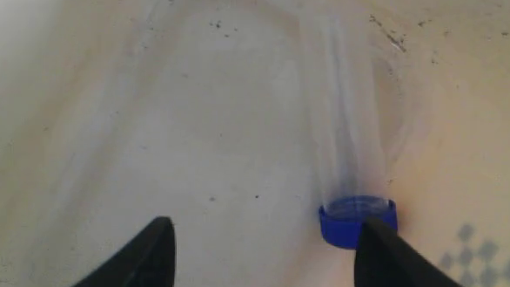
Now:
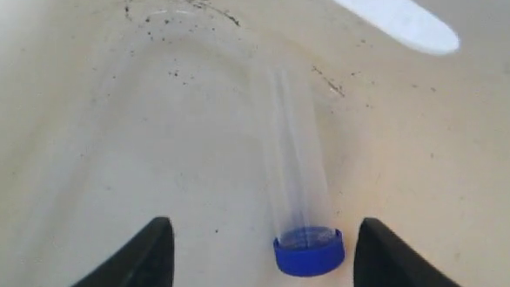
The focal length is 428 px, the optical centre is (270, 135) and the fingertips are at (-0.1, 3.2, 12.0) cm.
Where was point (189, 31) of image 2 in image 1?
out of view
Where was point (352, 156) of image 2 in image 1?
[412, 119]
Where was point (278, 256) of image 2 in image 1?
[323, 225]
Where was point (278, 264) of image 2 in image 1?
[323, 235]
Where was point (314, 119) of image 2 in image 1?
[370, 76]
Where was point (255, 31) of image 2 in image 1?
out of view
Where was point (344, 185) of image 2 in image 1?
[400, 151]
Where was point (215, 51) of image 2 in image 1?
out of view
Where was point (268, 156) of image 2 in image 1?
[316, 117]
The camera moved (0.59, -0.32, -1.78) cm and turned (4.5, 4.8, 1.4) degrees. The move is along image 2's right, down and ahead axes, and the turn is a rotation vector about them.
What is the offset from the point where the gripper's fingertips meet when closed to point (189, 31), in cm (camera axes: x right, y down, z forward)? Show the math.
In image 1: out of view, so can't triangulate
Depth ≈ 21.0 cm
Right of the camera = (x − centre x) × depth / focal length = (189 − 270) × 21.0 / 428 = -4.0 cm
Down from the camera = (y − centre y) × depth / focal length = (31 − 135) × 21.0 / 428 = -5.1 cm
Offset = (right, down, depth) − fingertips = (-4.0, -5.1, 21.0) − (-0.1, 3.2, 12.0) = (-3.9, -8.3, 9.0) cm
Between the fingers? no
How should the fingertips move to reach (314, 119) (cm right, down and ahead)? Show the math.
In image 1: (370, 76)
Lens distortion: small
Without the rotation = (370, 76) rotated by (-4.5, -4.8, -1.4) degrees = (331, 109)
Shift in x = 331 − 314 = 17 px
Pixels from centre = 331 − 270 = 61 px
Depth = (focal length × move right − pixels from centre × move ahead) / shift = (428 × 0.59 − 61 × (-1.78)) / 17 = (252.52 − (-108.58)) / 17 = 361.1 / 17 = 21.2 cm
Right of the camera = (x − centre x) × depth / focal length = (314 − 270) × 21.2 / 428 = 2.2 cm
Down from the camera = (y − centre y) × depth / focal length = (119 − 135) × 21.2 / 428 = -0.8 cm
Offset = (right, down, depth) − fingertips = (2.2, -0.8, 21.2) − (-0.1, 3.2, 12.0) = (2.3, -4.0, 9.2) cm
Between the fingers? no
